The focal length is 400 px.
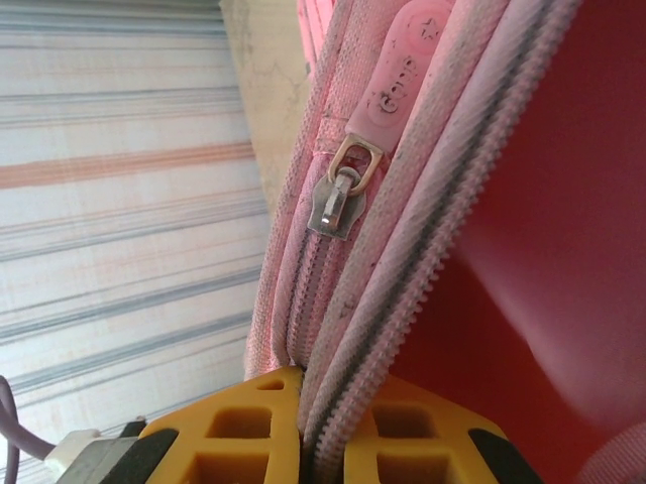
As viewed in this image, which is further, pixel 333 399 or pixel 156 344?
pixel 156 344

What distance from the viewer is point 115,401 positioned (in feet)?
1.98

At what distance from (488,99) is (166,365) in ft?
2.23

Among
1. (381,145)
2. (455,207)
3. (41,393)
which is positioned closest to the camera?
(455,207)

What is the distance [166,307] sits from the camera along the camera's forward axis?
644 millimetres

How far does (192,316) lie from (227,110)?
1.207 feet

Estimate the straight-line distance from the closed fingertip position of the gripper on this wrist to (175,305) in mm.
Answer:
614

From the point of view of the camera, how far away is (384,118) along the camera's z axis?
0.09 meters

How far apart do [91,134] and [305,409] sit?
2.252ft

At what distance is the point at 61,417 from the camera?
1.885 feet

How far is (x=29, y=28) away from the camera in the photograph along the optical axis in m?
0.58

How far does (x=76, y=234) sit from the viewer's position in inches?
23.60

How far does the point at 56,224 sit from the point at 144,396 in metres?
0.30

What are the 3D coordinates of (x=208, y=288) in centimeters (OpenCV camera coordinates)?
(-20.0, 8.3, 67.6)

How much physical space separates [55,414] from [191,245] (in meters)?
0.32

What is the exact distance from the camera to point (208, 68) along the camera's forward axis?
27.37 inches

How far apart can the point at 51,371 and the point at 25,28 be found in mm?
507

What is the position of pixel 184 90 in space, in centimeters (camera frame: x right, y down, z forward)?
(-24.3, -26.0, 67.7)

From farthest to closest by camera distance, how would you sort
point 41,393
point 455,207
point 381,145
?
point 41,393
point 381,145
point 455,207

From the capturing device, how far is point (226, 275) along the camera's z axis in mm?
691

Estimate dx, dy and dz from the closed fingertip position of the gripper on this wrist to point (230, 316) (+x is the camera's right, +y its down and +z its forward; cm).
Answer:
(-16.5, 9.6, 59.4)

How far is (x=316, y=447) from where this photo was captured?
0.06 m

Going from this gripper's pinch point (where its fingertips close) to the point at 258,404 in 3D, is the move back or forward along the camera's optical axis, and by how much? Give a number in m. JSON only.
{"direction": "back", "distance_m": 0.022}

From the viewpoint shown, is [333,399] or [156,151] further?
[156,151]

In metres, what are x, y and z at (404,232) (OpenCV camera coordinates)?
(0.012, -0.001, 0.062)

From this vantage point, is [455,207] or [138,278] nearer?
[455,207]

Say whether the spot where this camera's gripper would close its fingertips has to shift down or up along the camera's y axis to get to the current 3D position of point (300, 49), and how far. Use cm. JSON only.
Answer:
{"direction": "up", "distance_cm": 25.3}
